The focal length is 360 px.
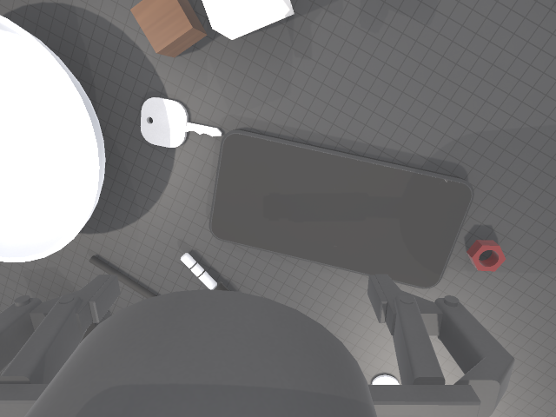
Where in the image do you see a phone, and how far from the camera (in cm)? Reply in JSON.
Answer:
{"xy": [337, 208], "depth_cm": 20.8}

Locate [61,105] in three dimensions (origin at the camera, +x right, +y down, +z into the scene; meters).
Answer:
(-0.130, -0.062, 0.214)

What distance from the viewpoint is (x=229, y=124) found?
0.687 ft

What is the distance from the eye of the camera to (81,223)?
196 mm

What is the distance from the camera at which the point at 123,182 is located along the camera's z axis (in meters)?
0.229

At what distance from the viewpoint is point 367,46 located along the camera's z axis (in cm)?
18.8

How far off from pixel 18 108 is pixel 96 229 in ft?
0.285

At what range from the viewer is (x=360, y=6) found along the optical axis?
0.183 meters

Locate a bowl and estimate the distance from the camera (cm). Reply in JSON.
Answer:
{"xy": [43, 149], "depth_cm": 22.5}

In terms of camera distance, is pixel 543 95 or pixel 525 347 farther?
pixel 525 347

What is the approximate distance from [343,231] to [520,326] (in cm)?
13.0

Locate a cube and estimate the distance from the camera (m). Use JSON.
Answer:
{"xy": [168, 25], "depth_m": 0.176}

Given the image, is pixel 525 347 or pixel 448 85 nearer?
pixel 448 85

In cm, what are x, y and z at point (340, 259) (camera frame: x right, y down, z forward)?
(3.8, 3.1, 21.8)

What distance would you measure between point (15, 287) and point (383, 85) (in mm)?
291

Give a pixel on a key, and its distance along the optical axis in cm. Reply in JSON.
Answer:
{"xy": [168, 123], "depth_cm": 21.1}

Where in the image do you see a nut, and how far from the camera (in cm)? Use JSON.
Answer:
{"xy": [491, 261], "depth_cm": 21.1}

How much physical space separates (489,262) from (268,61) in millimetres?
172

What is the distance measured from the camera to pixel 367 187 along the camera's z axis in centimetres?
20.2

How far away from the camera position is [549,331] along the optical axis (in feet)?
0.735

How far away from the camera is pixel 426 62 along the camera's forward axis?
0.187 metres
